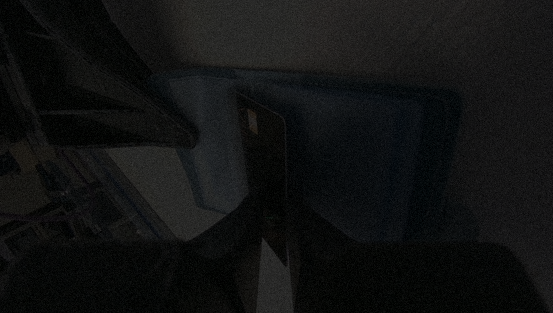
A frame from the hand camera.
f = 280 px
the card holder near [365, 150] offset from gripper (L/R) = 38 mm right
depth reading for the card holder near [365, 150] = 115 mm
